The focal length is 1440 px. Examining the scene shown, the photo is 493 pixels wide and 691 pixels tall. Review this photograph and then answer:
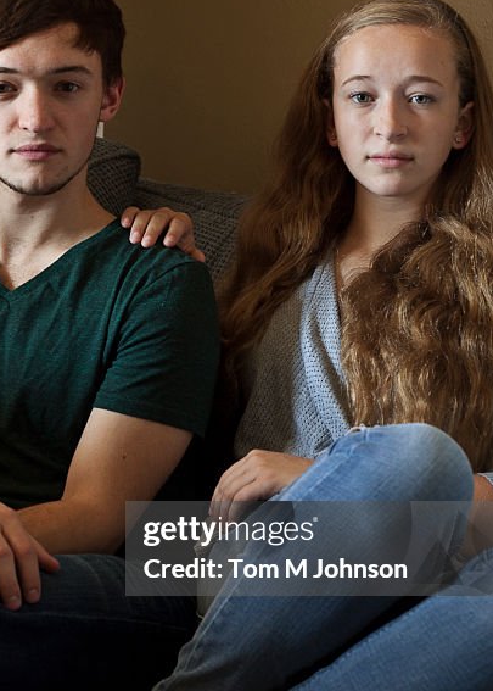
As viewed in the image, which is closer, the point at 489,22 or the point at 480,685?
the point at 480,685

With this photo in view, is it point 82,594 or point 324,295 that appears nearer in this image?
point 82,594

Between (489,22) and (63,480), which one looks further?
(489,22)

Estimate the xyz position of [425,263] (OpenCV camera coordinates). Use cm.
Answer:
(23, -11, 188)

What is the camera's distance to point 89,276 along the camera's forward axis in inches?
72.9

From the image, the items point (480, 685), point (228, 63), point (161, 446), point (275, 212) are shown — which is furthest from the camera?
point (228, 63)

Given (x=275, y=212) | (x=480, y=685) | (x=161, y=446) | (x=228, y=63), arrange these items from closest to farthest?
(x=480, y=685), (x=161, y=446), (x=275, y=212), (x=228, y=63)

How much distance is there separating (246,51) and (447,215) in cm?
86

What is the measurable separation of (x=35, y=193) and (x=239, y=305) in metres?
0.34

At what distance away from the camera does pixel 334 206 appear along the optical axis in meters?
2.08

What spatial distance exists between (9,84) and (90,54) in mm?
117

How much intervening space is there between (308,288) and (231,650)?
0.68m

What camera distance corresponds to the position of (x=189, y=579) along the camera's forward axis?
1654 mm

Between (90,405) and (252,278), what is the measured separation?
378mm

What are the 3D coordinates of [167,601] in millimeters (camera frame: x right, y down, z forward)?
(-89, 288, 1617)

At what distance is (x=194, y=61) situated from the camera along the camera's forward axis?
2748 mm

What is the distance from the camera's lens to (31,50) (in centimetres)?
183

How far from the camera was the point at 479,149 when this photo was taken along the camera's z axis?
6.47 ft

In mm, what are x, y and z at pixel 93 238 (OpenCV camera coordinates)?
(-202, -141, 1884)

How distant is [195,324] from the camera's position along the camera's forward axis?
1806 mm

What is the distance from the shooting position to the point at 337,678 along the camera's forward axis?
55.6 inches

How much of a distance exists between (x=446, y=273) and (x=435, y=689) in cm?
65

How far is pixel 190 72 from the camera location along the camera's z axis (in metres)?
2.75
